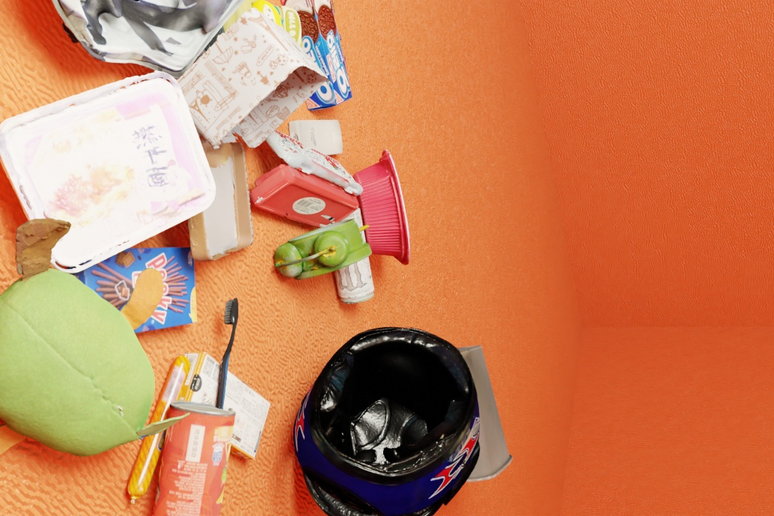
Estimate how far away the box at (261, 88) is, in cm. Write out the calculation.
Edge pixels: (291, 37), (198, 132)
Real span ~ 14.9 cm
Span in pixels = sqrt((291 - 198)**2 + (132 - 37)**2) = 133 px
Focal length ~ 690 px
Distance from the camera = focal length * real span / span in pixels = 690 * 14.9 / 133 = 77.3 cm
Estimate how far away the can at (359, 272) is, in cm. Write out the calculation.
Edge pixels: (345, 217), (359, 302)
Real span ~ 13.6 cm
Span in pixels = sqrt((359 - 345)**2 + (302 - 217)**2) = 86 px
Distance from the camera = focal length * real span / span in pixels = 690 * 13.6 / 86 = 109.1 cm
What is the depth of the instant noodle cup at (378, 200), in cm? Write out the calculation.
Edge pixels: (383, 150), (405, 264)
Real span ~ 18.9 cm
Span in pixels = sqrt((405 - 383)**2 + (264 - 150)**2) = 116 px
Distance from the camera = focal length * real span / span in pixels = 690 * 18.9 / 116 = 112.4 cm
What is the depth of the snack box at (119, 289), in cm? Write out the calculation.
Edge pixels: (76, 275), (195, 275)
Real span ~ 12.1 cm
Span in pixels = 195 - 76 = 119 px
Distance from the camera = focal length * real span / span in pixels = 690 * 12.1 / 119 = 70.2 cm
